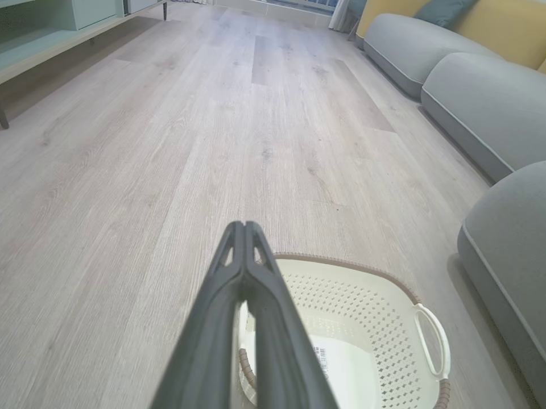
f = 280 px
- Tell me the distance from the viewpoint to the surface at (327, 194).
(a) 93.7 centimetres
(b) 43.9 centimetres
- (a) 93.7 centimetres
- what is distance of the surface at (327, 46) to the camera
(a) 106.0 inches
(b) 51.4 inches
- (a) 106.0 inches
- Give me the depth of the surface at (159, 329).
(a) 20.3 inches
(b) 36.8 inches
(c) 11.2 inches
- (a) 20.3 inches
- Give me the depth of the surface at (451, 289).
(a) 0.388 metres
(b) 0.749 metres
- (b) 0.749 metres
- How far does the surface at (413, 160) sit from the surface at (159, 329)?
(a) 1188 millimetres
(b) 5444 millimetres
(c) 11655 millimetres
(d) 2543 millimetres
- (a) 1188 millimetres
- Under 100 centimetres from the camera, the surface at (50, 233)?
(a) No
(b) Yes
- (b) Yes
